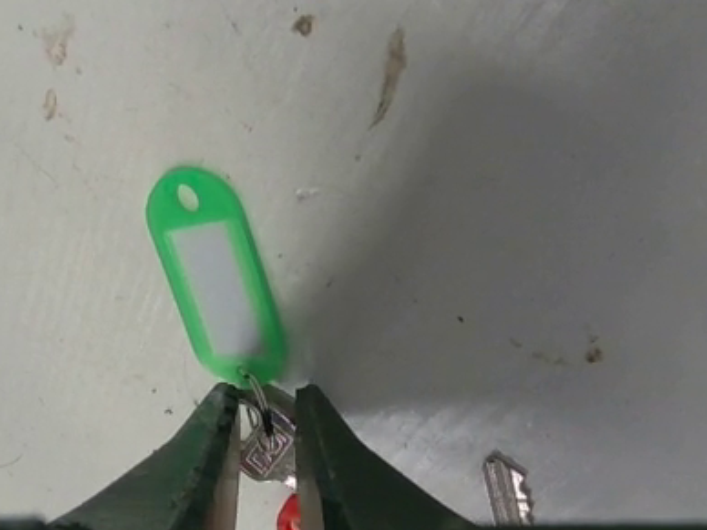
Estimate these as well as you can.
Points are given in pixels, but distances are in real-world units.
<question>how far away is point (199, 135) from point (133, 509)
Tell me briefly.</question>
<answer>Around 7.6 cm.</answer>
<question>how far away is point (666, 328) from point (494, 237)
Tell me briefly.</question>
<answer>Around 3.0 cm.</answer>
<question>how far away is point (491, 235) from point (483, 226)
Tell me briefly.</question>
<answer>Around 0.2 cm.</answer>
